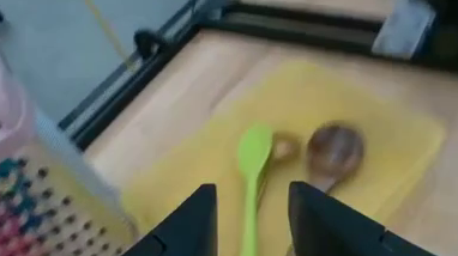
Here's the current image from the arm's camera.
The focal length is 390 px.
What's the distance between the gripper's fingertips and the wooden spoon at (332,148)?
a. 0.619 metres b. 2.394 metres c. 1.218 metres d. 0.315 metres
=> d
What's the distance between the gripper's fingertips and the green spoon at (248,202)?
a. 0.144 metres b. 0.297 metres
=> b
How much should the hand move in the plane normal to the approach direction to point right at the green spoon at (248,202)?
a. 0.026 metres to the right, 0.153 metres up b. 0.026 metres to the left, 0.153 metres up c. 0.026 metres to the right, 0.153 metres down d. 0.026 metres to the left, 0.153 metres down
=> c
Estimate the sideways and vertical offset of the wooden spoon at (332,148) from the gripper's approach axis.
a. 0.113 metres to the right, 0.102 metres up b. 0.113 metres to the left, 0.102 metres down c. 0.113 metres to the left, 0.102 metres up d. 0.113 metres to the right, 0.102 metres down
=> d
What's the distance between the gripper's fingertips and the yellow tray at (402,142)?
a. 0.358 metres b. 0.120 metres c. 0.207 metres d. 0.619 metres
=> a
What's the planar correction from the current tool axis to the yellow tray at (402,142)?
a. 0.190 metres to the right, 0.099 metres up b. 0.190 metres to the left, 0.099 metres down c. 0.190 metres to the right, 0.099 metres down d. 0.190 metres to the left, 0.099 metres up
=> c
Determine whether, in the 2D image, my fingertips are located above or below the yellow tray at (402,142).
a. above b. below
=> b
